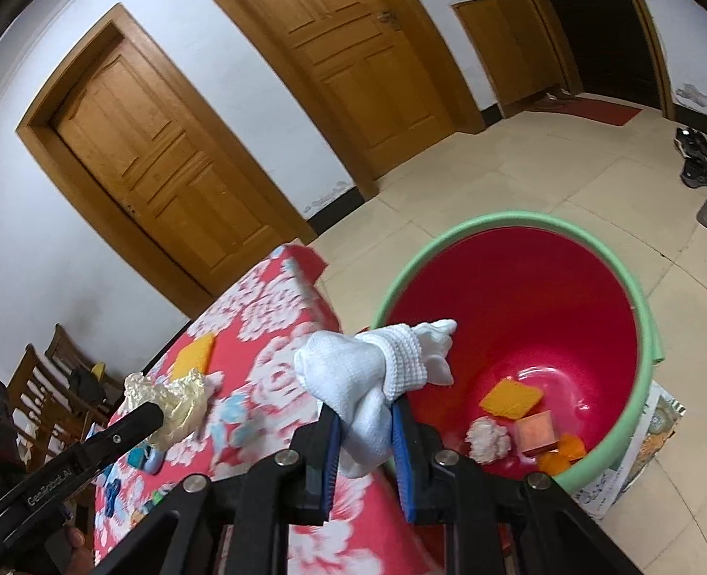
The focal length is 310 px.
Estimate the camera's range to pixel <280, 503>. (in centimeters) 5.9 centimeters
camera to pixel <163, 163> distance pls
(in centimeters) 152.3 centimeters
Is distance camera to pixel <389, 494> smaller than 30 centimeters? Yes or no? Yes
